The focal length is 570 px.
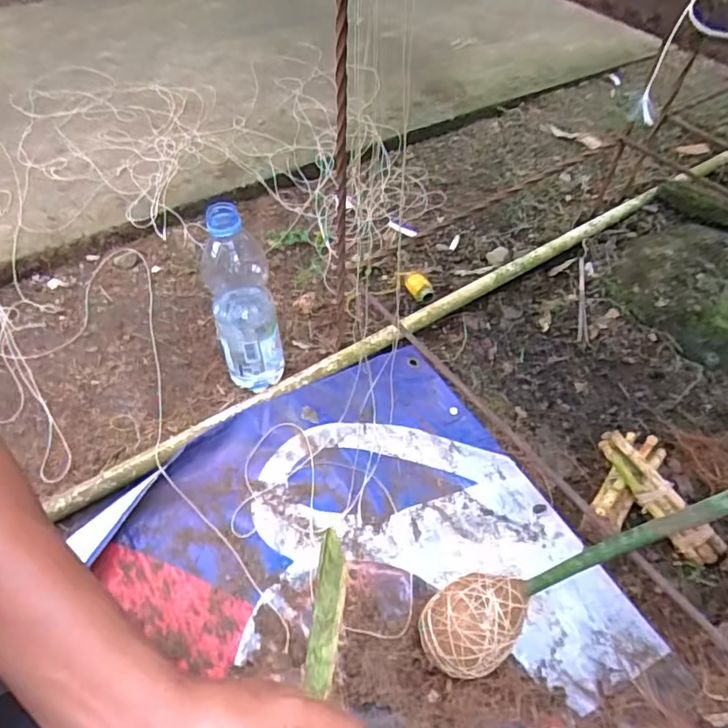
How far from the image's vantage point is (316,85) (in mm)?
1120

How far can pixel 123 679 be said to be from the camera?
10.04 inches

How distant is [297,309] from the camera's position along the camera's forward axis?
0.767 meters

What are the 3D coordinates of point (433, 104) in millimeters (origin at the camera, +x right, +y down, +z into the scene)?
(134, -506, 1101)

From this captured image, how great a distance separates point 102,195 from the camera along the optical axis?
2.785 feet

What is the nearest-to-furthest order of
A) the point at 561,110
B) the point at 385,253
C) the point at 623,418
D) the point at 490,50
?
the point at 623,418
the point at 385,253
the point at 561,110
the point at 490,50

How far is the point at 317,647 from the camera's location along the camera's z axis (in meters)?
0.340

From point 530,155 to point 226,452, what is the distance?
2.691ft

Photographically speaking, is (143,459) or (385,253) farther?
(385,253)

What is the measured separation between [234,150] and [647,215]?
678 millimetres

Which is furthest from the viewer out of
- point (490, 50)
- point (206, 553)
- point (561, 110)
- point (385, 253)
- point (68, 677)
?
point (490, 50)

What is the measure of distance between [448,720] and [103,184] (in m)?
0.845

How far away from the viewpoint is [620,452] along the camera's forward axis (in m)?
0.595

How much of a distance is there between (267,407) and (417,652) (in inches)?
11.24

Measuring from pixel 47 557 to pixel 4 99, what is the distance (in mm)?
1098

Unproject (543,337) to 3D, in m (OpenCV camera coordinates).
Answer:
(0.238, -0.036, 0.767)

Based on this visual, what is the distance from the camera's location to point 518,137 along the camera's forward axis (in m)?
1.091

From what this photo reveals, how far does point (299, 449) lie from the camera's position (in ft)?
2.036

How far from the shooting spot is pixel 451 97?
3.671 ft

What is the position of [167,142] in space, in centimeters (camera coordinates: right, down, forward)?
(-33.1, -37.4, 93.0)

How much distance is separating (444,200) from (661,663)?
70.5 cm

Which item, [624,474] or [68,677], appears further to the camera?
[624,474]

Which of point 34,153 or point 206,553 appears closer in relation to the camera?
point 206,553
